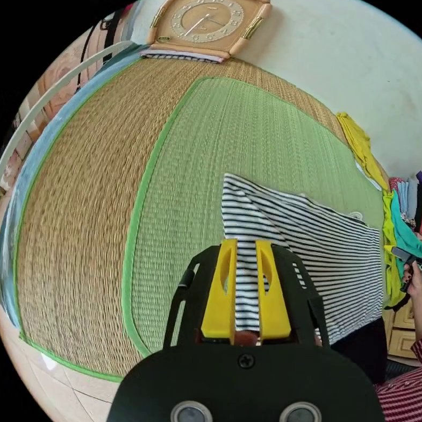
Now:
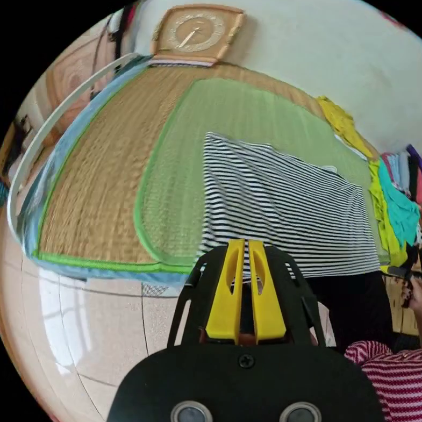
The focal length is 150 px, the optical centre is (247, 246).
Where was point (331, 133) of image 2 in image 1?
[353, 161]
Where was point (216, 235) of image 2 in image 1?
hidden
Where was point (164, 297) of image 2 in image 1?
hidden
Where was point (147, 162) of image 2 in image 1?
[134, 233]
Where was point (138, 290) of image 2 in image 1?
hidden
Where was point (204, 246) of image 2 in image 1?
hidden
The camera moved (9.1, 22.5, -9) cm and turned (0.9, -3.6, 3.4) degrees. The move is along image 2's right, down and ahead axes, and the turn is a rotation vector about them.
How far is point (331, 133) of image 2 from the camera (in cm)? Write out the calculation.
Same point in image 1: (353, 161)
Lens distortion: too large to triangulate
Estimated depth ≈ 76.8 cm
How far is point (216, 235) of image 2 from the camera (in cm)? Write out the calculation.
Same point in image 1: hidden, so can't triangulate
Estimated depth ≈ 34.1 cm
